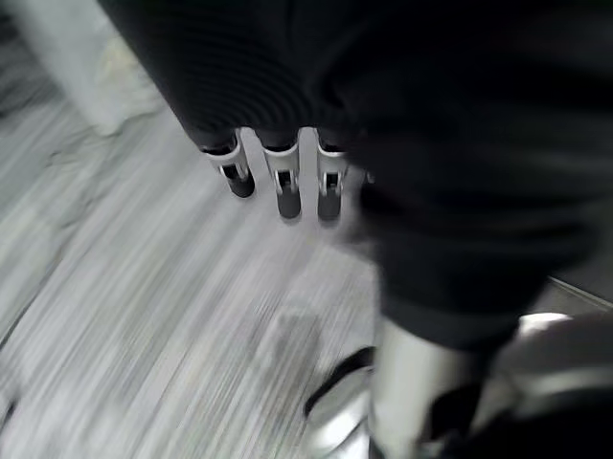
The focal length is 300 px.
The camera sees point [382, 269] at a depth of 10 cm.
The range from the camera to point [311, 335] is 59 cm.
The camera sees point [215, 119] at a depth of 8 cm.
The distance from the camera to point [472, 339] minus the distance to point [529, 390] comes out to -9 cm.
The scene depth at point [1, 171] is 64 cm.
